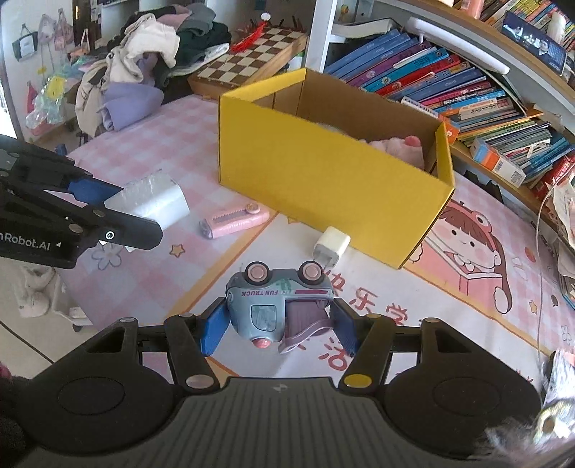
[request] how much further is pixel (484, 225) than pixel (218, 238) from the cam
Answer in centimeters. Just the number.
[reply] 8.9
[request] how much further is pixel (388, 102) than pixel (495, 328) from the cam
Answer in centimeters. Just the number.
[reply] 10.7
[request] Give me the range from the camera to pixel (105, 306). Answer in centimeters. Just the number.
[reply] 20.5
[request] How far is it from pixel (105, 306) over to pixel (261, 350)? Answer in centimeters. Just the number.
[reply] 14.8
